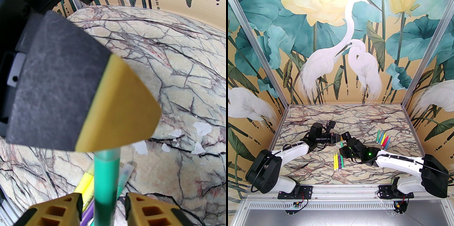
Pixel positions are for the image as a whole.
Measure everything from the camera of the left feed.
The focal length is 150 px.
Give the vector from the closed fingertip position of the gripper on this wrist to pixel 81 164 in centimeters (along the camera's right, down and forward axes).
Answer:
(-4.7, 3.4, 13.8)

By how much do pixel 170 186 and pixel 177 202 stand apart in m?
0.031

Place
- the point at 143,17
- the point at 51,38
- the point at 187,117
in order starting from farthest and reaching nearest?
the point at 143,17
the point at 187,117
the point at 51,38

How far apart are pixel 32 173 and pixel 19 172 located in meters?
0.038

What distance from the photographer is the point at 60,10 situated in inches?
21.24

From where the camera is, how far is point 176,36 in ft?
1.054

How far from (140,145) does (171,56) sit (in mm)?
206

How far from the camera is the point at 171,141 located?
215 millimetres

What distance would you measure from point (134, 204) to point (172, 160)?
6.04 inches

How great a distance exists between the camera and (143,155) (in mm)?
215

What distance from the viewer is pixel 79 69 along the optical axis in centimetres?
4.4

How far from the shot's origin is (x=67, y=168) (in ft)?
0.752

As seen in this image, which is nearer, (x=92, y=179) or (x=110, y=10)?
(x=92, y=179)

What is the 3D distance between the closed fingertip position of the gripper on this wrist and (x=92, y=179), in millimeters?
125

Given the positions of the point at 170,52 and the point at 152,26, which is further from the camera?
the point at 152,26

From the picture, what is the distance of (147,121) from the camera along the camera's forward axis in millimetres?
61

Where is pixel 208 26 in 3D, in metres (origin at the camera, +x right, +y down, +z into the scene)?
(0.311, -0.274, 0.326)

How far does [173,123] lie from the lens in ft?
0.743

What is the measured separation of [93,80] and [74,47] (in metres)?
0.013

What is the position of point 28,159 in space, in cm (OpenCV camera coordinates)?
(-16.7, 9.4, 25.1)

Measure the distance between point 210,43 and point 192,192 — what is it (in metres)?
0.358

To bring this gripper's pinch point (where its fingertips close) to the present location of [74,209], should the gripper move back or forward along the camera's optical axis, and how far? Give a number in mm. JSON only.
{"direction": "back", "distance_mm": 27}

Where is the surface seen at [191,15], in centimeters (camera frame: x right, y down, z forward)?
(27.6, -33.4, 36.3)

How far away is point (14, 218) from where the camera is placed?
19.2cm

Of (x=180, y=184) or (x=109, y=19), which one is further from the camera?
(x=109, y=19)

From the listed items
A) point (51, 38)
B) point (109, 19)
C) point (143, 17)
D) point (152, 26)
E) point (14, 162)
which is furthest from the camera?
point (109, 19)

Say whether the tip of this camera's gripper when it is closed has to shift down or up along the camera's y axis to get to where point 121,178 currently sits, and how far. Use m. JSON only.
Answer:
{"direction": "down", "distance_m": 0.042}
